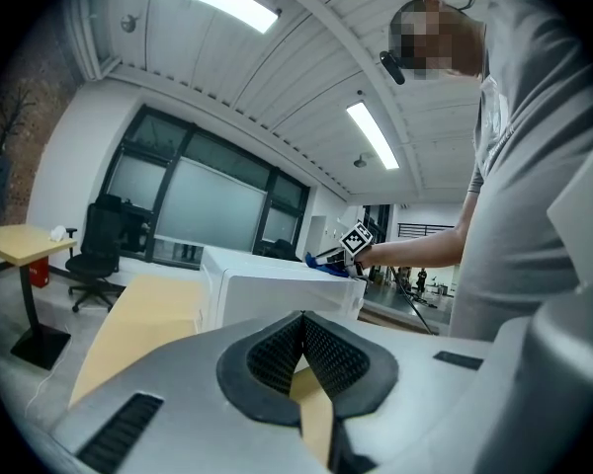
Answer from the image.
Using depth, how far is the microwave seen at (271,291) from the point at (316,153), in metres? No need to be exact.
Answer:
3.0
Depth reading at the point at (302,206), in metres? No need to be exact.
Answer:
3.5
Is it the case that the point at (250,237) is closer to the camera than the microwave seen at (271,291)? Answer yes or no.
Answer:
No
